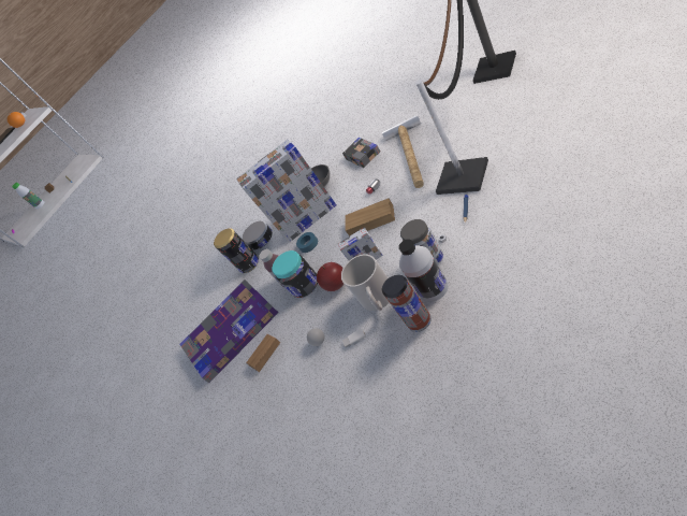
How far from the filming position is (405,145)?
4.828 ft

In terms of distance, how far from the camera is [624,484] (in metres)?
0.782

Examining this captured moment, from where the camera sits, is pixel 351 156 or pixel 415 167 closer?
pixel 415 167

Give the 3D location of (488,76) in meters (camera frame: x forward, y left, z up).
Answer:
(1.502, -0.399, 0.496)

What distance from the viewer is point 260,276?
1464 millimetres

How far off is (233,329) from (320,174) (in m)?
0.534

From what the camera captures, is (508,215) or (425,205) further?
(425,205)

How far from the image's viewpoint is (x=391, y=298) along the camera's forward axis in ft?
3.371

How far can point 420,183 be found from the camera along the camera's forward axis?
1.366 meters

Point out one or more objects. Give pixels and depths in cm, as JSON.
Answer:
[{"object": "can", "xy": [236, 251], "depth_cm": 144.0}, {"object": "box", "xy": [361, 152], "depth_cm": 154.6}, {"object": "hammer", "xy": [407, 146], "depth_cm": 146.4}]

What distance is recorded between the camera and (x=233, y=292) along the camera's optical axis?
1.432m

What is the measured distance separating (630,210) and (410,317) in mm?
469

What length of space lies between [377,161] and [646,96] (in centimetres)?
66.5

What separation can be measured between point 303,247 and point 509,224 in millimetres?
525

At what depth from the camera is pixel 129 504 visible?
1194mm

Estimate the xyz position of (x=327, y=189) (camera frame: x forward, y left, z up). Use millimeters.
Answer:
(1560, 44, 194)

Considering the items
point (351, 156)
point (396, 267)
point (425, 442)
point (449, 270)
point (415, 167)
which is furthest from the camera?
point (351, 156)

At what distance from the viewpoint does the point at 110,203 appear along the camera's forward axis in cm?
221.2
